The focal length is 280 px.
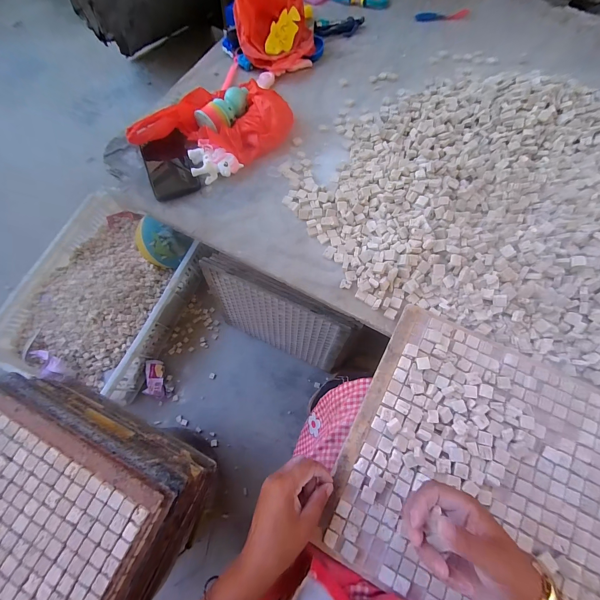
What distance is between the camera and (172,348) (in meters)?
0.916

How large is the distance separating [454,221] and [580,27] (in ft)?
2.333

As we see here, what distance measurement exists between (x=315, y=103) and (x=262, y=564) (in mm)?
731

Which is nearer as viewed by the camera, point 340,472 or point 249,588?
point 249,588

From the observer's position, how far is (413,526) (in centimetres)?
24.7

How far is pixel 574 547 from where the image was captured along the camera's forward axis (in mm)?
311

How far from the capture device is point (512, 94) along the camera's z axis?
497 mm

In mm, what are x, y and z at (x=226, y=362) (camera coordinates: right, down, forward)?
(-234, 199, 904)

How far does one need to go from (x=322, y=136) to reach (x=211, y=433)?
0.814 metres

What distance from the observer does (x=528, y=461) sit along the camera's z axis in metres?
0.338

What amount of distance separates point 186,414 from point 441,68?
43.09 inches

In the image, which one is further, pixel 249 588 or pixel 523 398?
pixel 523 398

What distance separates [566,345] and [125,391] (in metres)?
0.994

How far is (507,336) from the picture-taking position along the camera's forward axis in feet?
1.261

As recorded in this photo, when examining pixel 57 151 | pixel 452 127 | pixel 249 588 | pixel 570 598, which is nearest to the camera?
pixel 249 588

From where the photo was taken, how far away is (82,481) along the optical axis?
0.348 metres

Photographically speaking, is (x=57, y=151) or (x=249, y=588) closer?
(x=249, y=588)

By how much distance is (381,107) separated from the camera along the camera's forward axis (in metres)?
0.560

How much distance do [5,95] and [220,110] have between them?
5.083 feet

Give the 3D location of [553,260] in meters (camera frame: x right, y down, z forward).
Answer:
(0.345, -0.054, 0.385)

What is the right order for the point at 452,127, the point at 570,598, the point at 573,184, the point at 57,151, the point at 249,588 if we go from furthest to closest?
the point at 57,151, the point at 452,127, the point at 573,184, the point at 570,598, the point at 249,588

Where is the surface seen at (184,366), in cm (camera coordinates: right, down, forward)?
(-37.1, 21.3, 90.7)

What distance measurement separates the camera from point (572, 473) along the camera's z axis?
13.00 inches
